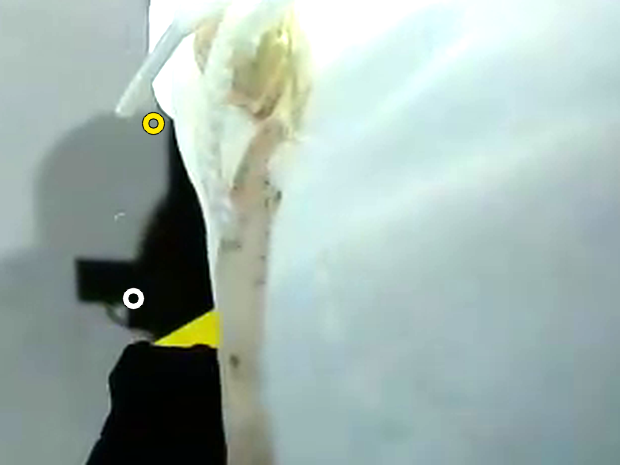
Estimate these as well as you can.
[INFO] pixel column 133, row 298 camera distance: 14.8 centimetres
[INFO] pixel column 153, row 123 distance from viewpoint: 13.9 centimetres
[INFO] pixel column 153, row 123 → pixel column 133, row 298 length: 6.5 centimetres
